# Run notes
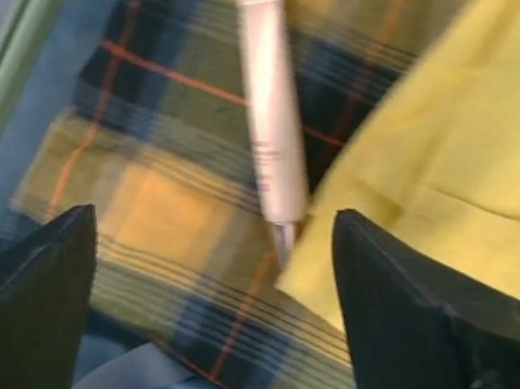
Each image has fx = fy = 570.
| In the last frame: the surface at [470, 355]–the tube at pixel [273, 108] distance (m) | 0.177 |
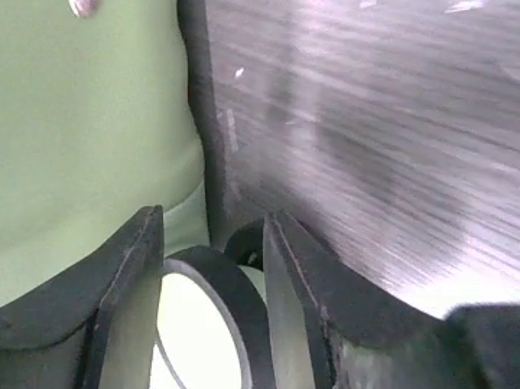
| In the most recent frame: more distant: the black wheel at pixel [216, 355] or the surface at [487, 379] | black wheel at pixel [216, 355] |
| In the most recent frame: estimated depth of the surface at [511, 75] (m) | 0.117 |
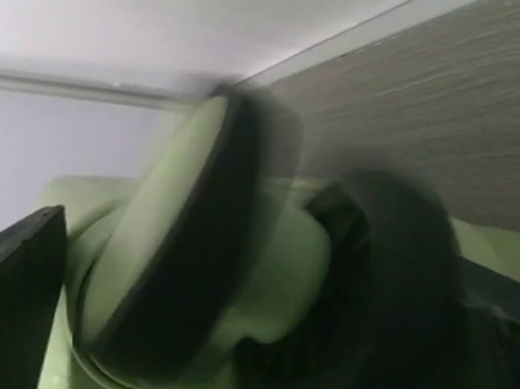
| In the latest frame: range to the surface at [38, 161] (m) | 0.876 |
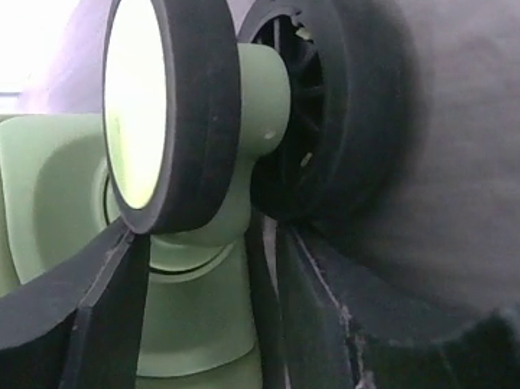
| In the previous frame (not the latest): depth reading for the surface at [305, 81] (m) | 0.565 |
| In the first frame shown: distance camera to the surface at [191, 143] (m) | 0.253 |
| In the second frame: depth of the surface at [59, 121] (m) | 0.167 |
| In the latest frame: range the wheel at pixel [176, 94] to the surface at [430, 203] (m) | 0.053 |
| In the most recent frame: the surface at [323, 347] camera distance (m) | 0.081 |
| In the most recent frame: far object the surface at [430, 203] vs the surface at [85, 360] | surface at [430, 203] |
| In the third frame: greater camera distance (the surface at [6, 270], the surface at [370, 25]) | surface at [370, 25] |
